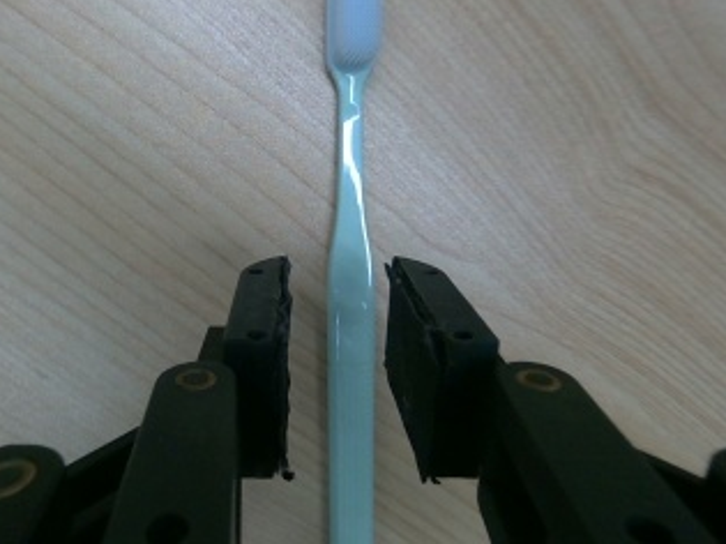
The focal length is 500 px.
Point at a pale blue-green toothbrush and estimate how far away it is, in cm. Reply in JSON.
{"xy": [351, 222], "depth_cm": 13.0}
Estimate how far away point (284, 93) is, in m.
0.128
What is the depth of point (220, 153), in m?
0.129
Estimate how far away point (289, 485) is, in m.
0.143
